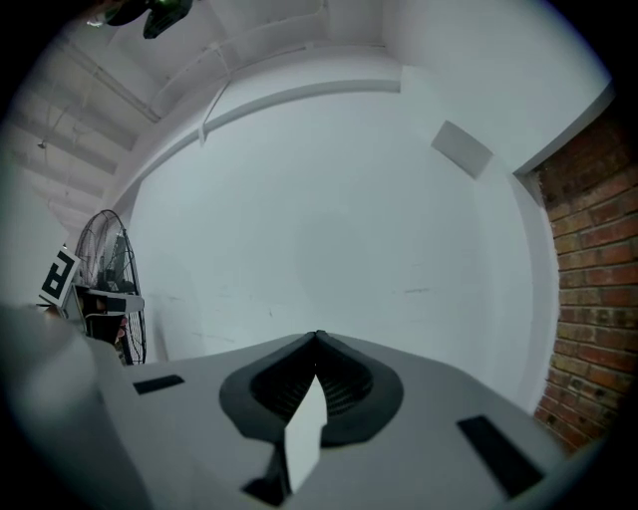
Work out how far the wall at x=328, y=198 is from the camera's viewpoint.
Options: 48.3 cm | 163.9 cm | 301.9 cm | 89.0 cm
48.3 cm
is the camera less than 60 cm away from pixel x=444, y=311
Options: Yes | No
Yes
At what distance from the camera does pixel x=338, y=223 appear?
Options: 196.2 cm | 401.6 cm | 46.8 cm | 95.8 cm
46.8 cm
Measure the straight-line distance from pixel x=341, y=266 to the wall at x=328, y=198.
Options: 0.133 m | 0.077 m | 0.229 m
0.229 m
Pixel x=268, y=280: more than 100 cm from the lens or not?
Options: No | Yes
No
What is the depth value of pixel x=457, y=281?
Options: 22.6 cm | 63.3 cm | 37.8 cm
37.8 cm
